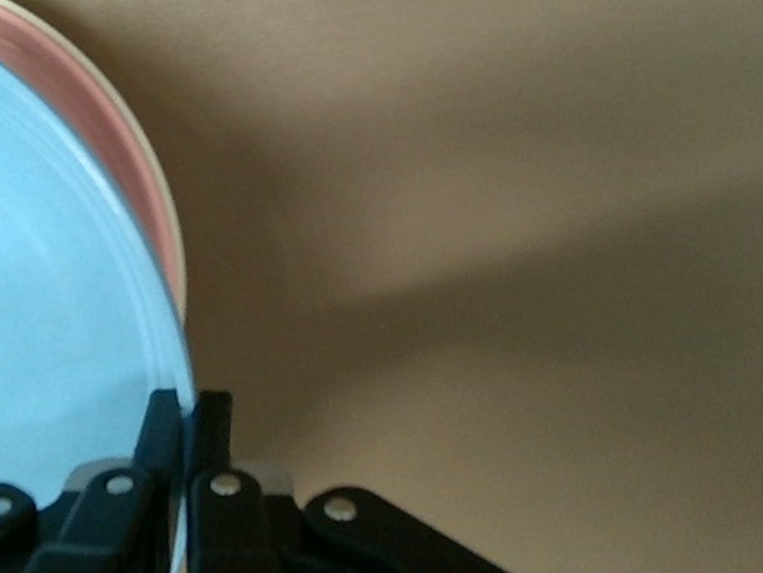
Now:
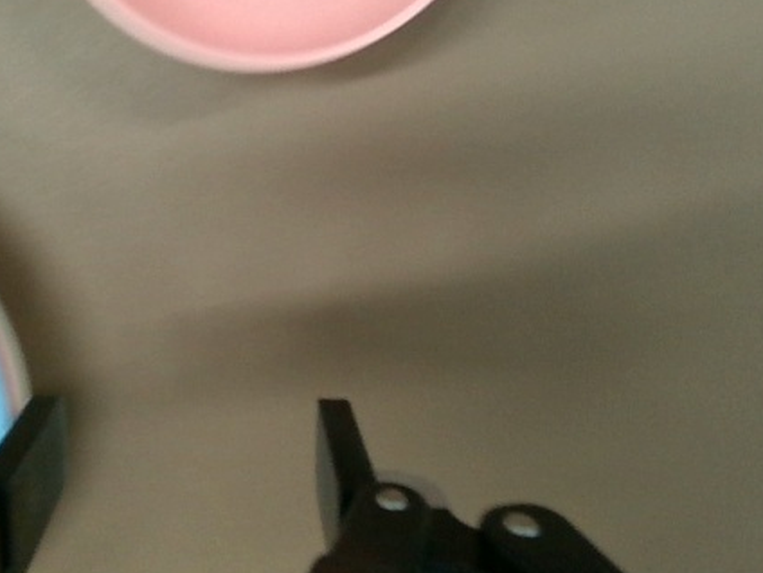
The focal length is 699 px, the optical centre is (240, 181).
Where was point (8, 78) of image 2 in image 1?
out of view
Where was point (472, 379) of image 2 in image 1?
[693, 167]
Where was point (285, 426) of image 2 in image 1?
[461, 245]
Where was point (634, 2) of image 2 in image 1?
out of view
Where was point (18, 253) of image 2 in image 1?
[140, 75]
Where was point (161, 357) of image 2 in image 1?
[310, 178]
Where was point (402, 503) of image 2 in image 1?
on the gripper
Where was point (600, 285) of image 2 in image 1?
out of view
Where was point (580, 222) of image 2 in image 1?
out of view
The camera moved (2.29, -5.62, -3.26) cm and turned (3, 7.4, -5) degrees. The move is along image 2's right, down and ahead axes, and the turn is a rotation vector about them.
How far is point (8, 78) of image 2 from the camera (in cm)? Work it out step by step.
Same point in image 1: out of view, so can't triangulate
Depth by eye ≈ 26.1 cm
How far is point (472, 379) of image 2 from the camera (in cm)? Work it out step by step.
Same point in image 1: (693, 167)
Lens distortion: small
Without the rotation = (693, 167) rotated by (-3, -7.4, 5) degrees = (573, 236)
Parallax in y = 236 − 379 = -143 px
Pixels from centre = 236 − 181 = 55 px
Depth = (focal length × move down − pixels from centre × move ahead) / parallax = (699 × (-5.62) − 55 × (-3.26)) / (-143) = (-3928.38 − (-179.3)) / (-143) = -3749.08 / (-143) = 26.2 cm
